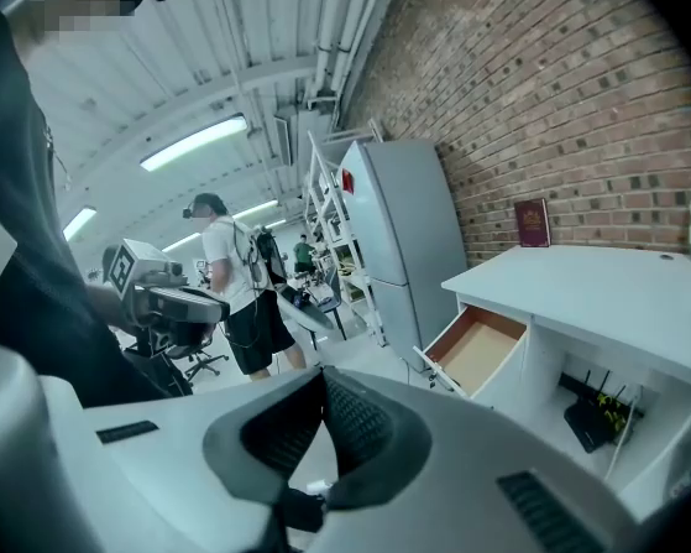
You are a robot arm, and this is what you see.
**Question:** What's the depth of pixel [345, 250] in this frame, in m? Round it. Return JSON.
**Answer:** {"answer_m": 2.3}

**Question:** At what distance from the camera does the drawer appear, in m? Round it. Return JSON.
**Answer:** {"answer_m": 0.7}

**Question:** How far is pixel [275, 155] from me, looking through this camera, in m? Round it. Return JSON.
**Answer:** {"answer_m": 2.8}

